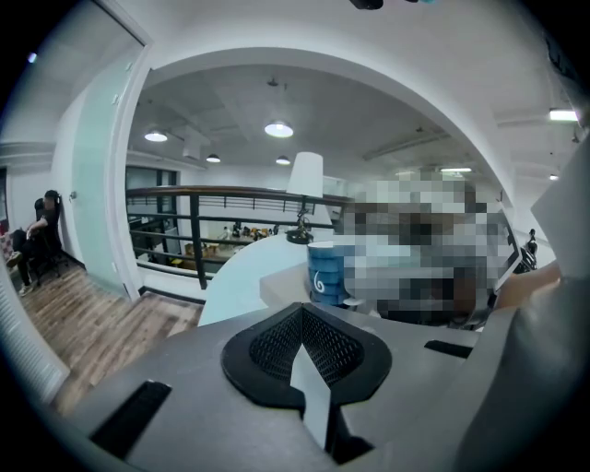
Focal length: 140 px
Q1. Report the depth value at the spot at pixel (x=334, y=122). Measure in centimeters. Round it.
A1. 312 centimeters.

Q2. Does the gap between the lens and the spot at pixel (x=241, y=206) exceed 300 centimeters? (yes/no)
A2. Yes.

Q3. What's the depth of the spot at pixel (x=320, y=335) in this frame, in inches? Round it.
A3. 3 inches.

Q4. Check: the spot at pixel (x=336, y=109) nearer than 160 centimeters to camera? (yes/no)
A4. No.

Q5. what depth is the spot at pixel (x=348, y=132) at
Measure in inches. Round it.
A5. 139 inches.

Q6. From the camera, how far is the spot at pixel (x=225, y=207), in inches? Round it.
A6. 202 inches.

